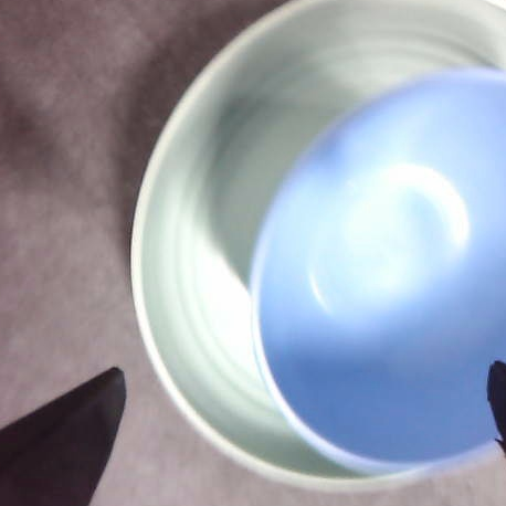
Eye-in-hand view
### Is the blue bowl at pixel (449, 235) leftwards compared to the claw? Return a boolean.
false

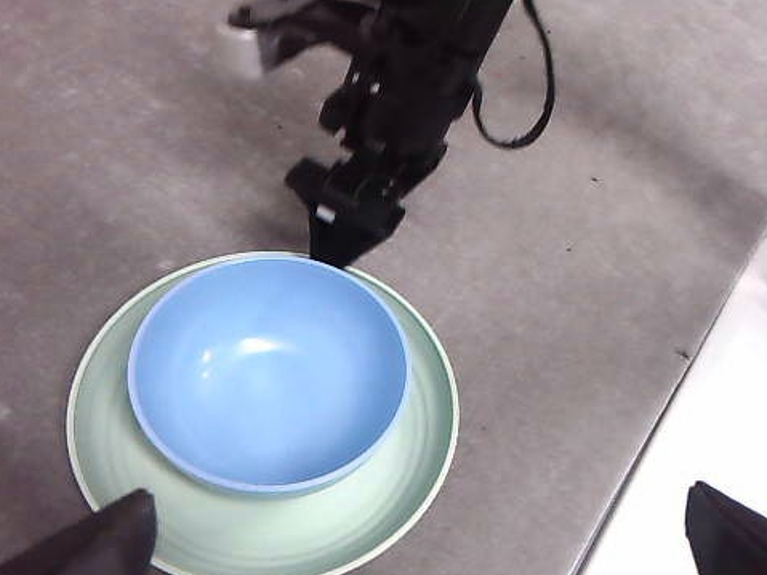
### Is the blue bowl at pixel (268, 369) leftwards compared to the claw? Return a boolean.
true

